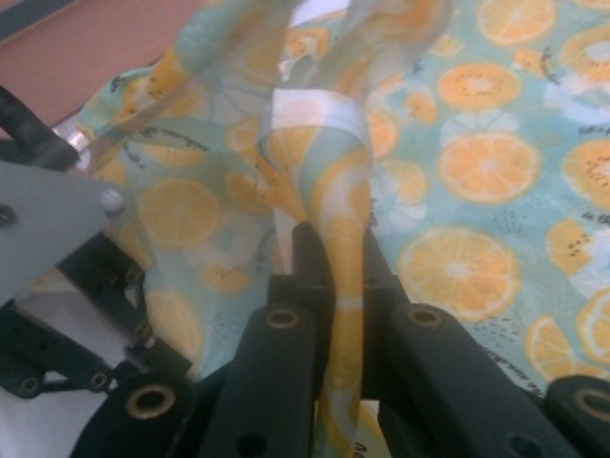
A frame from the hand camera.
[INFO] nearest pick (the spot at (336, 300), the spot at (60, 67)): the spot at (336, 300)
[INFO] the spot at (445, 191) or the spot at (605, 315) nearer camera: the spot at (605, 315)
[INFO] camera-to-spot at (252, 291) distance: 196 mm
